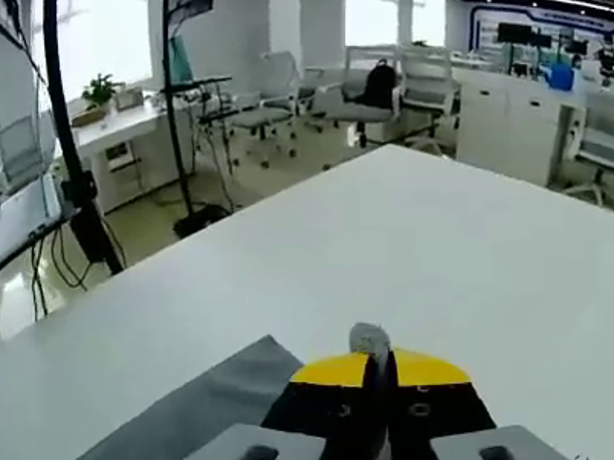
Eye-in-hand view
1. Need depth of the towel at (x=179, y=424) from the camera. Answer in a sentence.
It's about 0.28 meters away.
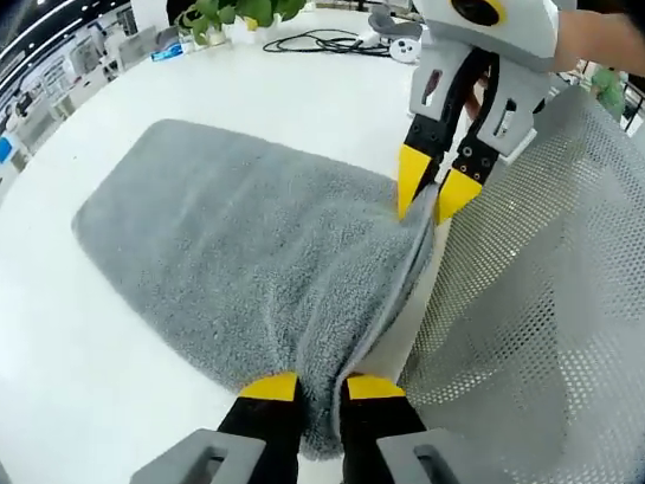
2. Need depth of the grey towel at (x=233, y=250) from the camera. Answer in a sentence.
It's about 0.16 meters away.
